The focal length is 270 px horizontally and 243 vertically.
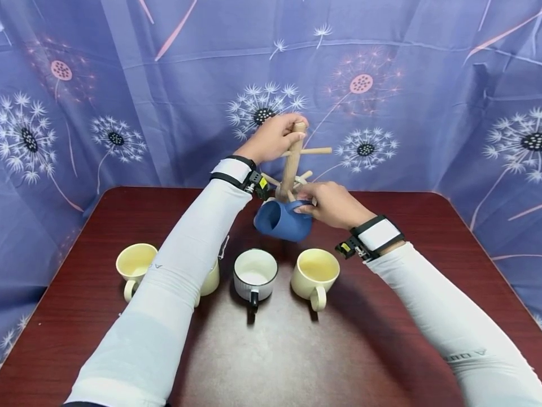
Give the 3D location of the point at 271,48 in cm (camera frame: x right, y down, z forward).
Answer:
(0.0, -30.7, 48.4)

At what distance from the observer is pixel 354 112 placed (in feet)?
2.042

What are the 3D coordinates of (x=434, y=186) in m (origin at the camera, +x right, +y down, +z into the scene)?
(0.454, -0.052, 0.813)

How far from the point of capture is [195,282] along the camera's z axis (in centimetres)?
34.8

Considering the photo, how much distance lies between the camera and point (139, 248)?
19.57 inches

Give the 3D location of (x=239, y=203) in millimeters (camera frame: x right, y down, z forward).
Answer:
(-49, -1, 409)

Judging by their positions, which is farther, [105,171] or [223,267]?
[105,171]

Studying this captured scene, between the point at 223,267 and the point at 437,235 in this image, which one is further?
the point at 437,235

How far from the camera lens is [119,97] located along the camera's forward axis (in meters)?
0.538

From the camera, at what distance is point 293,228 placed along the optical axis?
1.809 feet

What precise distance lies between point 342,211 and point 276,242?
0.271m

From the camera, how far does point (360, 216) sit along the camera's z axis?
447 mm

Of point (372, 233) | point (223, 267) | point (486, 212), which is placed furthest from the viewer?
point (486, 212)

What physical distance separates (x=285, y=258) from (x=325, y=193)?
0.248 metres

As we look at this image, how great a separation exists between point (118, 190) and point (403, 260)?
74.1 centimetres

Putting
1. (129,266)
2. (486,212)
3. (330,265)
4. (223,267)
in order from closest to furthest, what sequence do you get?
1. (129,266)
2. (330,265)
3. (223,267)
4. (486,212)

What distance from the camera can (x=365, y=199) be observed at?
0.845m

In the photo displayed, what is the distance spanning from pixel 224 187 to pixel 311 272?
269 millimetres

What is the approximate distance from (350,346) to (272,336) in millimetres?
144

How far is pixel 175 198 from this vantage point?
784 mm

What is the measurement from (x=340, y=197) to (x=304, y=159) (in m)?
0.286

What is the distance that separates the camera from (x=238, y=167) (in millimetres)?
406

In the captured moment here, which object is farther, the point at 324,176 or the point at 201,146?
the point at 324,176
